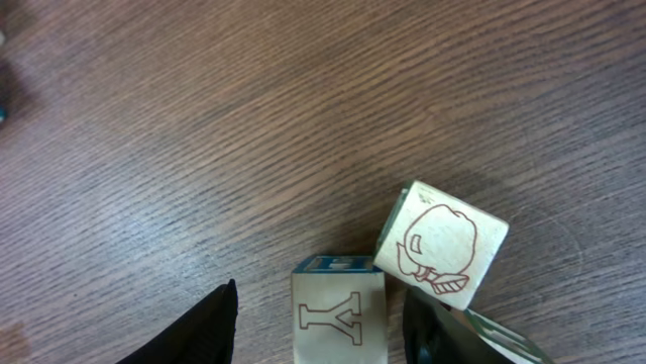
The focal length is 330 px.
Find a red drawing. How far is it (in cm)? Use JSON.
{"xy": [326, 317], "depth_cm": 10.2}
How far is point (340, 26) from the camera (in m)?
0.134
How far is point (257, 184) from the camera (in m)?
0.138
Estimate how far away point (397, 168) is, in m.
0.129
